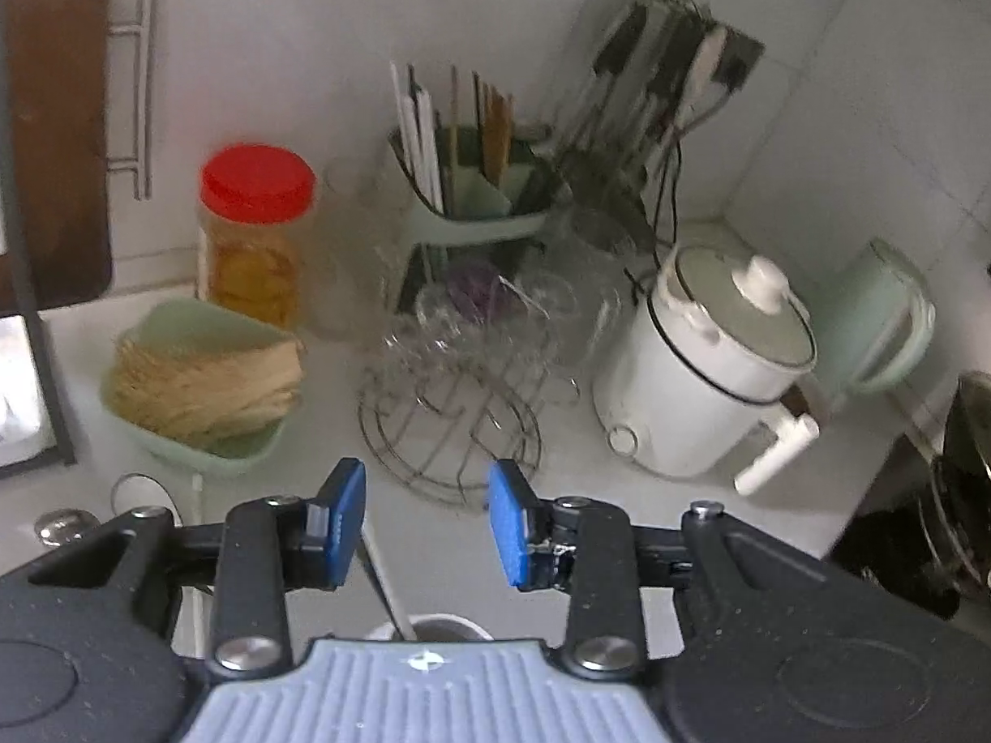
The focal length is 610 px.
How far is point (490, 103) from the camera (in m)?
0.516
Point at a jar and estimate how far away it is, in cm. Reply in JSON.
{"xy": [256, 190], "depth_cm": 44.3}
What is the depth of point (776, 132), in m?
0.991
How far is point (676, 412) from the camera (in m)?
0.531
